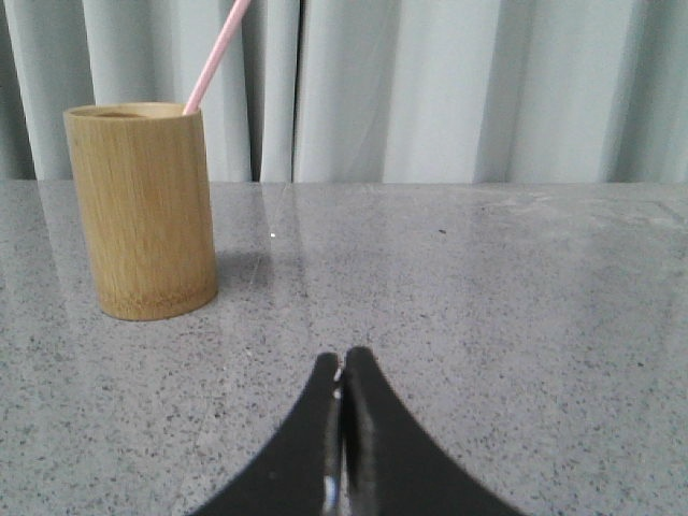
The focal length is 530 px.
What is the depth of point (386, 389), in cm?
9.3
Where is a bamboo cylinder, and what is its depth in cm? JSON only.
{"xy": [141, 209], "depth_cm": 31.3}
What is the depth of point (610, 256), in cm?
45.8
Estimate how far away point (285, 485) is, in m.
0.07
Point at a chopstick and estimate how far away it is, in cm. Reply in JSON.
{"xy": [217, 49], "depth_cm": 33.2}
